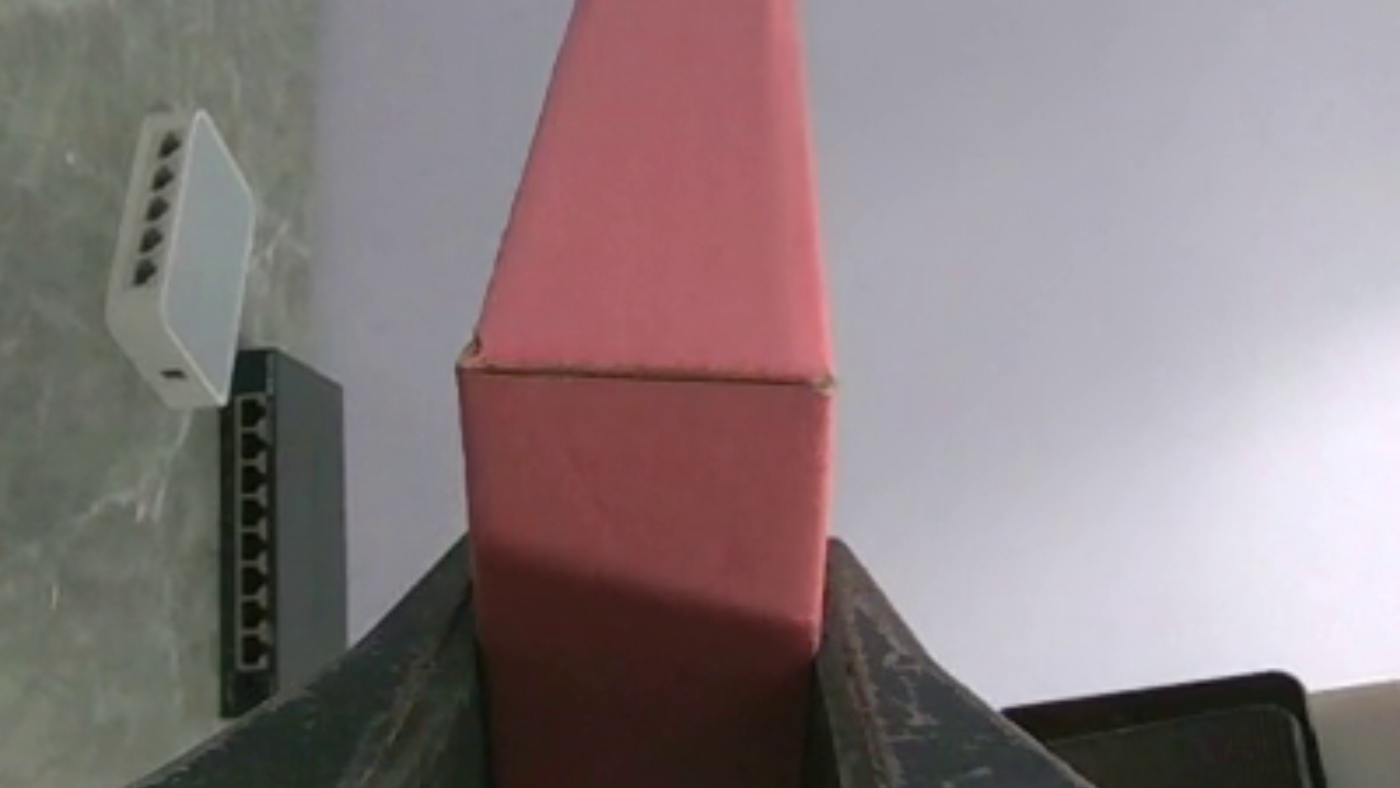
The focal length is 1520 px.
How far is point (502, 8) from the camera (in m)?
0.900
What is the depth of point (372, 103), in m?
0.890
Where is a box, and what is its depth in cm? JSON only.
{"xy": [645, 232], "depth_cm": 11.5}
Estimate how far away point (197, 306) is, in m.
0.589
